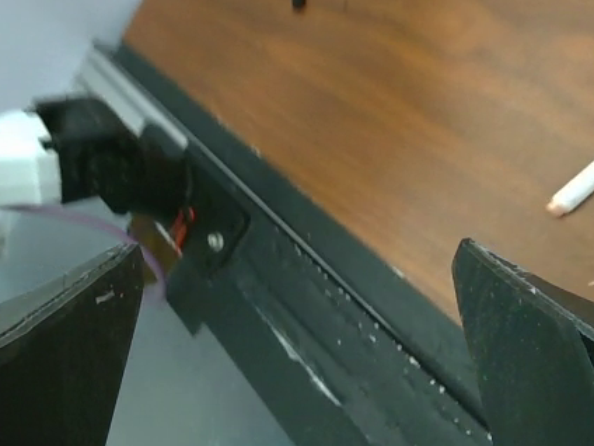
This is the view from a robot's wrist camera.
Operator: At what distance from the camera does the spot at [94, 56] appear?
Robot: 70.1 centimeters
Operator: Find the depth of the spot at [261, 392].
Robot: 44.1 centimeters
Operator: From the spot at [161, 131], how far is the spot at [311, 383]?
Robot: 32.0 centimeters
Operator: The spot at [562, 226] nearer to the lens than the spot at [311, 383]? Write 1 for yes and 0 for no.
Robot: 1
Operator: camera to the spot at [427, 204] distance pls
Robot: 38.7 centimeters
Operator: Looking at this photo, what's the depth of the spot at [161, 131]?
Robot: 58.9 centimeters
